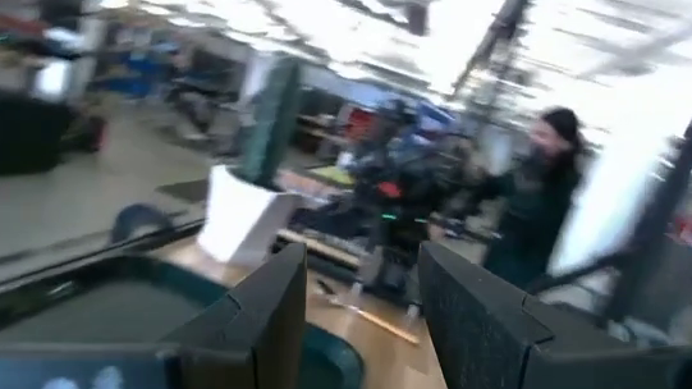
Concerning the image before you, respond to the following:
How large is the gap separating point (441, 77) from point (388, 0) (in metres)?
0.908

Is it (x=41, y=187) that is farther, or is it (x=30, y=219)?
(x=41, y=187)

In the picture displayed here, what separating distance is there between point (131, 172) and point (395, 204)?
4.221 metres

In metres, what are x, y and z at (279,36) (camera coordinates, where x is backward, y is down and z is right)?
(-4.362, -1.681, -0.713)

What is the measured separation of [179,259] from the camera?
2.058 ft

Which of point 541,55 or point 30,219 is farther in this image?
point 541,55

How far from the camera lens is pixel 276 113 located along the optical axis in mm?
652

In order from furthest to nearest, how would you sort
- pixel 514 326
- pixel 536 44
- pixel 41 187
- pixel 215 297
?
pixel 536 44 > pixel 41 187 > pixel 215 297 > pixel 514 326

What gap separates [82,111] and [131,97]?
0.533m

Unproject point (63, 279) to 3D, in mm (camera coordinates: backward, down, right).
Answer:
(-448, 95, -316)

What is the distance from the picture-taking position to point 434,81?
163.92 inches

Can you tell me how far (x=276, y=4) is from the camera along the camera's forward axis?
424.4 cm

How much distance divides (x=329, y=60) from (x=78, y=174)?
8.614ft

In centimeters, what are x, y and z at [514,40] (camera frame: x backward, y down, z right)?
(-373.8, -138.1, 150.7)

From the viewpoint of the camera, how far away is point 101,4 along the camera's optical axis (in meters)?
4.018

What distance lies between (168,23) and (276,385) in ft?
16.988

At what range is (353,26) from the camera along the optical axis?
13.580ft

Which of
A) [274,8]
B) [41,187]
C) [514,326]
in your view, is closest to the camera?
[514,326]

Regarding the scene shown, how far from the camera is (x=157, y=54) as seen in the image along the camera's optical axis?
4513mm

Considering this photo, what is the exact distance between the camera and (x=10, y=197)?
8.948 feet

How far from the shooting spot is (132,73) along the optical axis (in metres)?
4.440

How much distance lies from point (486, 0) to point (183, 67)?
10.643 ft

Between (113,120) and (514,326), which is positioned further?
(113,120)
